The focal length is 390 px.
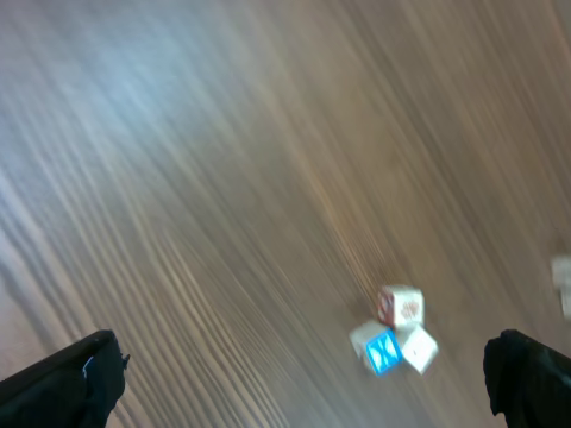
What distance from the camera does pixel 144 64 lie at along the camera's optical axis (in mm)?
311

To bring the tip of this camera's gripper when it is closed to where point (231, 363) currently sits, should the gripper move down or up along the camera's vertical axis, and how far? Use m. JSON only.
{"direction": "down", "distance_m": 0.092}

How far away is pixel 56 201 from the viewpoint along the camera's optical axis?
294 millimetres

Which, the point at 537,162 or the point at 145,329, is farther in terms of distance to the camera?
the point at 537,162

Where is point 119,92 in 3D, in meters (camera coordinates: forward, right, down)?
(0.306, -0.128, -0.094)

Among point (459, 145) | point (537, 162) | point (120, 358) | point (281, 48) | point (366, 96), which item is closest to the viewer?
point (120, 358)

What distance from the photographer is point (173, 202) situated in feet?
1.036

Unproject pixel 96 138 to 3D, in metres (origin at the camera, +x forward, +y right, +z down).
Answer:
(0.301, -0.142, -0.057)

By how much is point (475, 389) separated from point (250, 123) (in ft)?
1.186

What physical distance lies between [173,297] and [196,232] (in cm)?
5.5

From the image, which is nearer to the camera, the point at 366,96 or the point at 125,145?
the point at 125,145

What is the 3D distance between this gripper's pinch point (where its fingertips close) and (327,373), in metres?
0.283

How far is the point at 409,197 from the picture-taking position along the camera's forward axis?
1.241 feet

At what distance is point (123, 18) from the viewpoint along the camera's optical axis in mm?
307

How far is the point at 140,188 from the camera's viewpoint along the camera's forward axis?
309 mm

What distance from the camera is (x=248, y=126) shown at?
33.3cm

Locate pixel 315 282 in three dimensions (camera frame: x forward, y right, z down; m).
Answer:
(0.349, 0.028, 0.062)

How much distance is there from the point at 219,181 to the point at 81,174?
4.02 inches

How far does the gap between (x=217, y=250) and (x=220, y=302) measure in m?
0.044

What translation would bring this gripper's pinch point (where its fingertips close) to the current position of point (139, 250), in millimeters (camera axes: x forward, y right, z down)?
(214, -118, -6)

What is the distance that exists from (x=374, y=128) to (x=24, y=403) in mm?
346

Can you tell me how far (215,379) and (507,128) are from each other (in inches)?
15.60

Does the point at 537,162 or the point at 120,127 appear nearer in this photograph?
the point at 120,127

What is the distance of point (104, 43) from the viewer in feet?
0.994

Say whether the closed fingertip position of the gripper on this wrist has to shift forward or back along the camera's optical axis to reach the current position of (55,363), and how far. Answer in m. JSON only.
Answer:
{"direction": "back", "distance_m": 0.018}

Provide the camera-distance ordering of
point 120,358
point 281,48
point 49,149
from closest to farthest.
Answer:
point 120,358, point 49,149, point 281,48

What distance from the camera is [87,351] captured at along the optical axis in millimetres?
85
